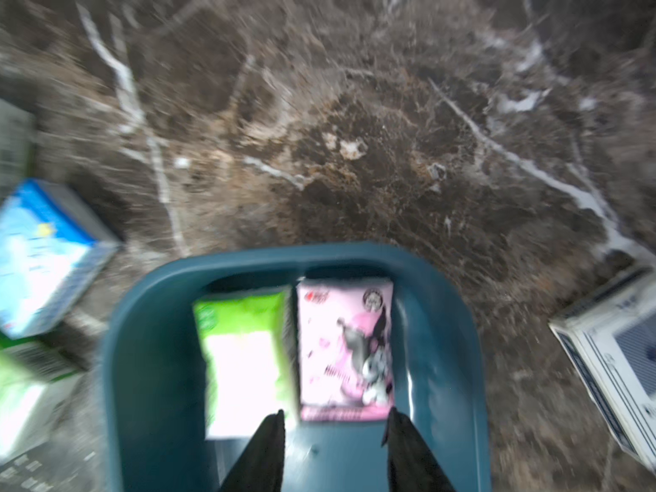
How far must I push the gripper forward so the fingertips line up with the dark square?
Approximately 2.2 inches.
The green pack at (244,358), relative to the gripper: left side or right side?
Looks like left.
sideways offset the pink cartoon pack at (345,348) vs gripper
Roughly 0.2 inches right.
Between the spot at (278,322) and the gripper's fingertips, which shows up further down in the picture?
In the picture, the gripper's fingertips appear further down.
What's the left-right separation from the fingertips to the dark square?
That's 7.0 inches right.
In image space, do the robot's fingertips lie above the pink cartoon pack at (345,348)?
No.
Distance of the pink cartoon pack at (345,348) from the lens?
Roughly 5.9 inches.
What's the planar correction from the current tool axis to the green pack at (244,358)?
Shift 1.9 inches left and 0.9 inches down.
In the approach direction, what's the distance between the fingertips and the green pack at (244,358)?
2.0 inches more.
